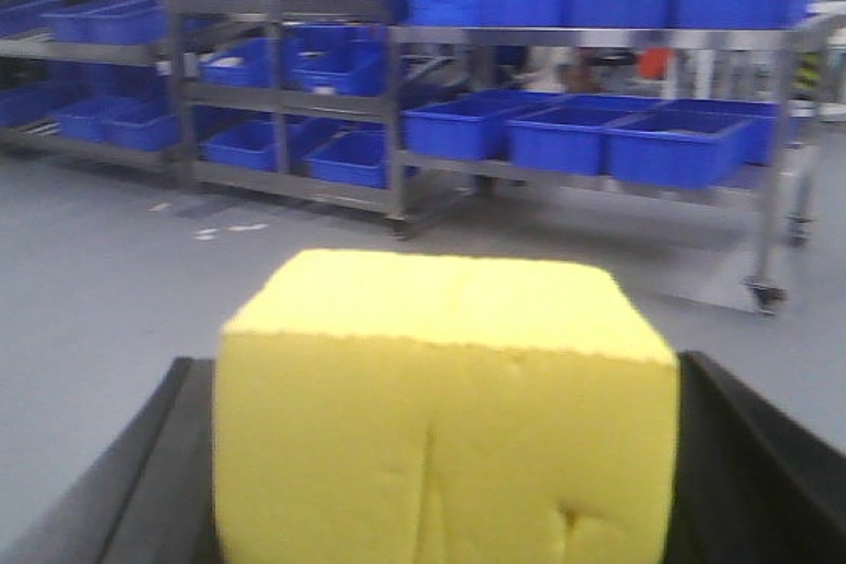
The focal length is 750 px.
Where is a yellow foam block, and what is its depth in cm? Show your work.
Location: (446, 410)
Endpoints: (214, 419), (676, 419)
Size in the image = 676 − 214 = 462 px
Physical size ≈ 5.1 cm
Depth = focal length × physical size / size in the image = 750 × 5.1 / 462 = 8.3 cm
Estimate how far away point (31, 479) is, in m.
1.72
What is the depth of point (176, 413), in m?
0.10
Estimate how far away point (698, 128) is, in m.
2.52
